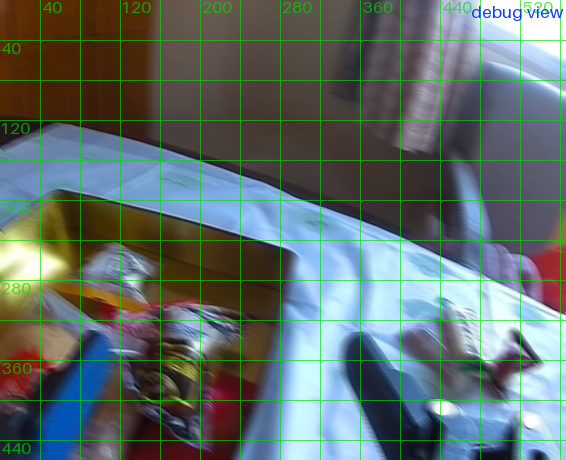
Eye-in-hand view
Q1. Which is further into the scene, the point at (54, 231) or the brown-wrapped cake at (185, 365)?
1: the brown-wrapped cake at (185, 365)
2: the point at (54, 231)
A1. 2

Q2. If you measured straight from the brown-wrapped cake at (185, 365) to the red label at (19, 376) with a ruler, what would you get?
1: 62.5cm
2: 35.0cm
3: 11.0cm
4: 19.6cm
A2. 3

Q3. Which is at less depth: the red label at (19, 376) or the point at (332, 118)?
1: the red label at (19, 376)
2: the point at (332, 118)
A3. 1

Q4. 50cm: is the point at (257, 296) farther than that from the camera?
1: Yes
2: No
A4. 2

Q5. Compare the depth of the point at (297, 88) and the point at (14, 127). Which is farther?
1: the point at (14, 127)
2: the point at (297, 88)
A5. 2

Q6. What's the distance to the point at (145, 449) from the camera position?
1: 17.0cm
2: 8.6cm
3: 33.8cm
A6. 1

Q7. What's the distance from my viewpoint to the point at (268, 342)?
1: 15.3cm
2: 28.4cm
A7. 2

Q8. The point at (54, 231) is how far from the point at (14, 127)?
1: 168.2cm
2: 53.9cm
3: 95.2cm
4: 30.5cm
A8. 2

